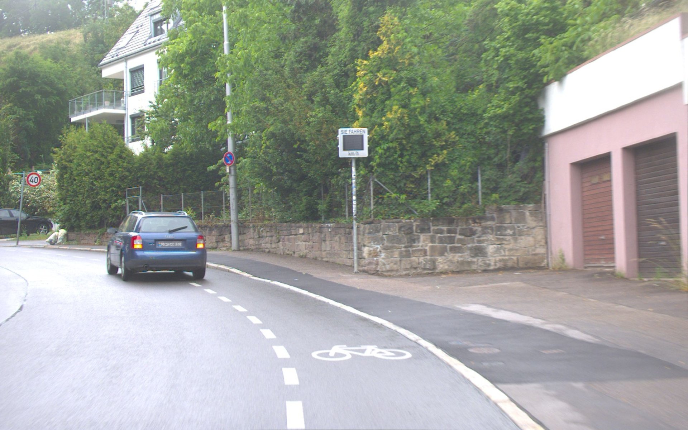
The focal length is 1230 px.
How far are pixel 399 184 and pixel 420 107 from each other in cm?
174

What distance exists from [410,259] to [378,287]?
4601 mm

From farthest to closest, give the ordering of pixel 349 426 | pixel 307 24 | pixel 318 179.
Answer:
pixel 307 24 → pixel 318 179 → pixel 349 426

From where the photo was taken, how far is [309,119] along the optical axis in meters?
28.5

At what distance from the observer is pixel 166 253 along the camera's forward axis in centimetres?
2445

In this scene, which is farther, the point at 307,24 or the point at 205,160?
the point at 205,160

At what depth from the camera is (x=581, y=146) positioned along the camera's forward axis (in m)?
24.5

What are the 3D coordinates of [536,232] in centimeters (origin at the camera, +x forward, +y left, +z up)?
(2628, -418, -47)

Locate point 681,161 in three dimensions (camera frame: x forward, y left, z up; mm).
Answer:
(20182, -5579, 810)

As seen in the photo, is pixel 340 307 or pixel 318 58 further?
pixel 318 58

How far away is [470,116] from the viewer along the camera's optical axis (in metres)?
27.7

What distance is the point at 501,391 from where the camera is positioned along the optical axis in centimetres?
980

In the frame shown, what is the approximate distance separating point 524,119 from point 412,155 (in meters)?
2.65

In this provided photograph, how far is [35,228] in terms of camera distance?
55.4 meters

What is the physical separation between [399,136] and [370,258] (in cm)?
275

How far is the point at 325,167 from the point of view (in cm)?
2931

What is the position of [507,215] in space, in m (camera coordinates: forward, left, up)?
(26.43, -3.58, -0.12)

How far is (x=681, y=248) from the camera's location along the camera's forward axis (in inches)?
736

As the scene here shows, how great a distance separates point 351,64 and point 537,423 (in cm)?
2165

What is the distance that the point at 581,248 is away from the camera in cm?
2461

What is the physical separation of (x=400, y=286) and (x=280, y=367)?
36.8 feet

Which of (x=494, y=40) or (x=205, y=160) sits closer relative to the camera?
(x=494, y=40)

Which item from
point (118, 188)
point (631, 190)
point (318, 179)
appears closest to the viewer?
point (631, 190)
